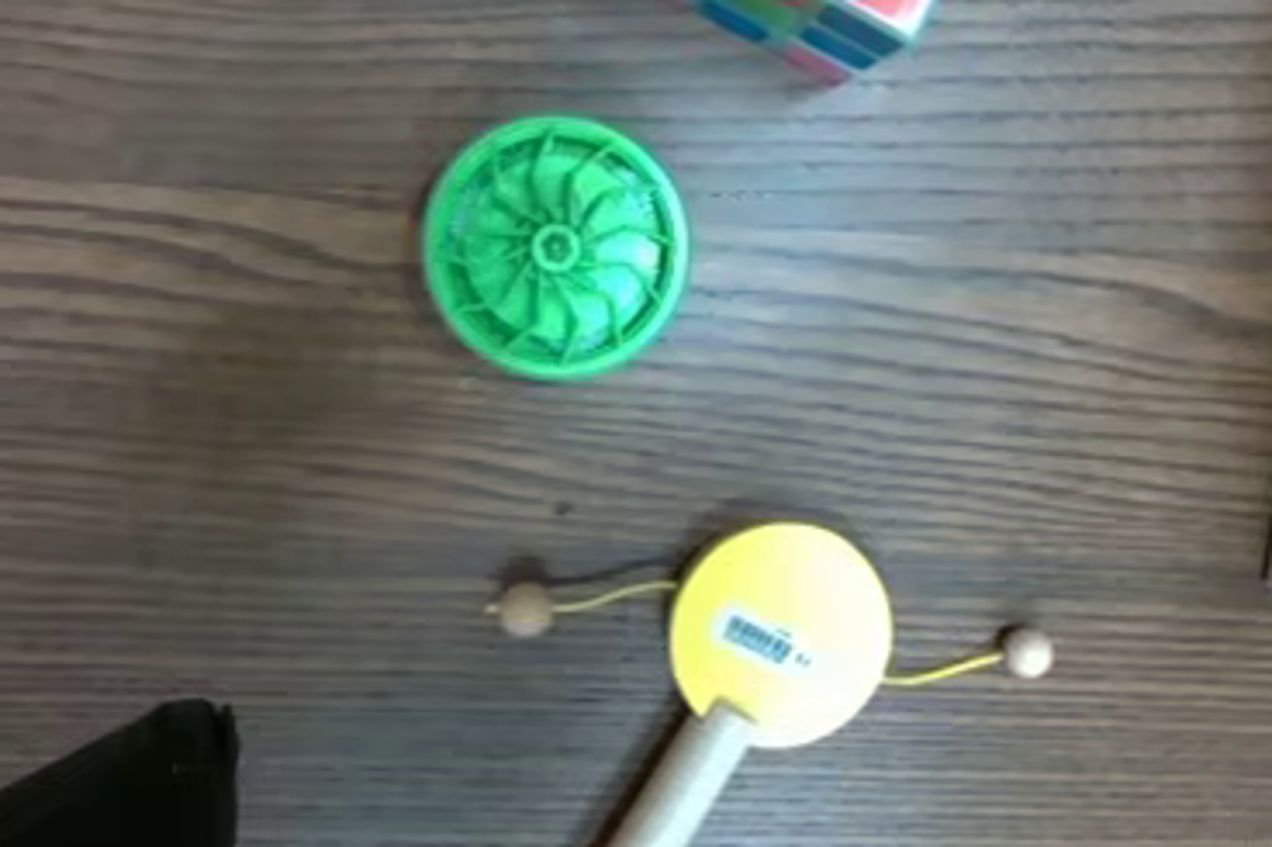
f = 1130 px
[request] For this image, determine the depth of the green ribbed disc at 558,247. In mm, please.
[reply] 216 millimeters or so.
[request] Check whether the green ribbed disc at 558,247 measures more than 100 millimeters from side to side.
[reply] No
